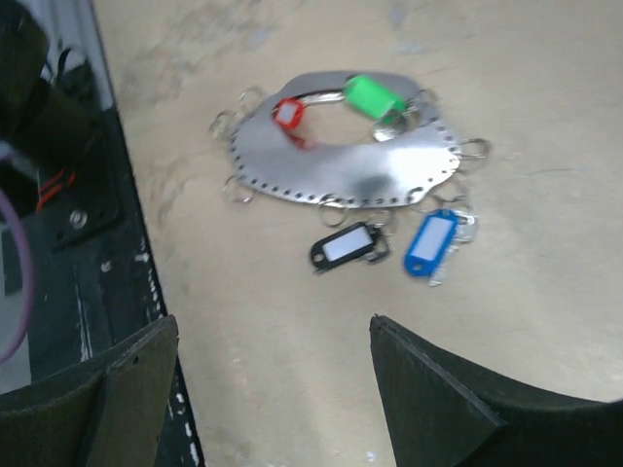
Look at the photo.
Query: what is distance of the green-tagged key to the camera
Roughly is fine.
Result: Its depth is about 0.31 m.
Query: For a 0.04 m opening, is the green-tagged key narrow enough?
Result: Yes
